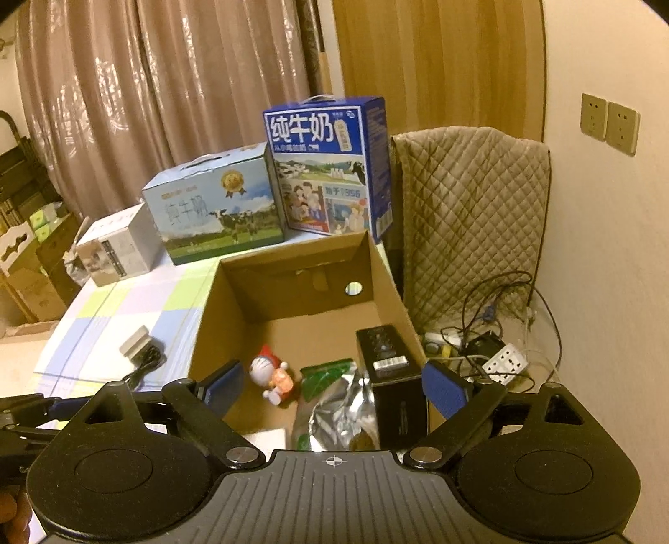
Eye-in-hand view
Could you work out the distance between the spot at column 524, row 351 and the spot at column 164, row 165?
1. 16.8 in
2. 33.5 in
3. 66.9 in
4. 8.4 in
3.
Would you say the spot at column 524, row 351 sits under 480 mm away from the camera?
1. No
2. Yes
1.
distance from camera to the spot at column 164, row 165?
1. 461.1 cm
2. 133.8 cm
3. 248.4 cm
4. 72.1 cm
2.
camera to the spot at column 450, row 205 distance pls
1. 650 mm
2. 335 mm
1.
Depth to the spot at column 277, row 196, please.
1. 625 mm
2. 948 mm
1.
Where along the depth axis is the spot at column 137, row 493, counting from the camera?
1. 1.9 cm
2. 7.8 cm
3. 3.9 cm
3.
